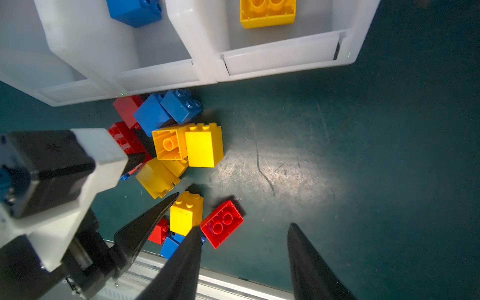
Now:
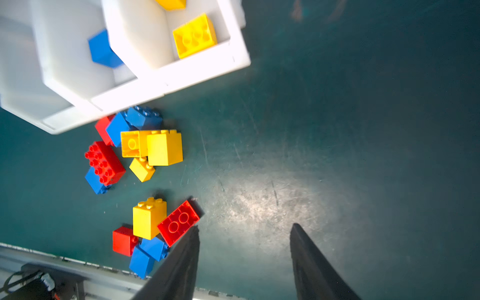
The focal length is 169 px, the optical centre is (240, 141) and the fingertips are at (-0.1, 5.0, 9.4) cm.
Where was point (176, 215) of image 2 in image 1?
[220, 216]
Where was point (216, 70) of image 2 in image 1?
[301, 65]
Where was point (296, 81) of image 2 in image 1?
[395, 90]
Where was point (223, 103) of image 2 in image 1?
[290, 101]
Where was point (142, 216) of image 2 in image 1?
[182, 216]
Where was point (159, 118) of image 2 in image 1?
[200, 109]
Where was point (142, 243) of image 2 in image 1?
[175, 236]
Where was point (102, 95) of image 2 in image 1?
[132, 73]
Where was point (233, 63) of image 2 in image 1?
[331, 60]
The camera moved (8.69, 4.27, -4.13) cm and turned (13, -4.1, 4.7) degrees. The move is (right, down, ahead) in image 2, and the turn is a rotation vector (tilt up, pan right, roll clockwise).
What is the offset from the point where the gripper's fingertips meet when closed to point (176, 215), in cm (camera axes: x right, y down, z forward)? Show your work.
Same point in image 1: (220, 216)
Lens distortion: small
Without the rotation = (220, 216) rotated by (-13, 4.1, -4.7) degrees = (239, 269)
Parallax in x = 239 - 176 = 63 px
Pixels from centre = 239 - 240 = -1 px
Depth = (focal length * move right - pixels from centre * move ahead) / parallax = (169 * 8.69 - (-1) * (-4.13)) / 63 = (1468.61 - 4.13) / 63 = 1464.48 / 63 = 23.2 cm
Right of the camera: about -8.8 cm
Down from the camera: about 9.6 cm
Offset = (right, down, depth) - fingertips = (-8.8, 9.6, 23.2) - (-0.1, 5.0, 9.4) = (-8.7, 4.6, 13.8) cm
Between the fingers? no
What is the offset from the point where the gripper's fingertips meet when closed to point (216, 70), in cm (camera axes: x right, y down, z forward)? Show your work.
Same point in image 1: (301, 65)
Lens distortion: small
Without the rotation = (301, 65) rotated by (-13, 4.1, -4.7) degrees = (305, 101)
Parallax in x = 305 - 216 = 89 px
Pixels from centre = 305 - 240 = 65 px
Depth = (focal length * move right - pixels from centre * move ahead) / parallax = (169 * 8.69 - 65 * (-4.13)) / 89 = (1468.61 - (-268.45)) / 89 = 1737.06 / 89 = 19.5 cm
Right of the camera: about -2.7 cm
Down from the camera: about -7.8 cm
Offset = (right, down, depth) - fingertips = (-2.7, -7.8, 19.5) - (-0.1, 5.0, 9.4) = (-2.6, -12.8, 10.1) cm
Between the fingers? no
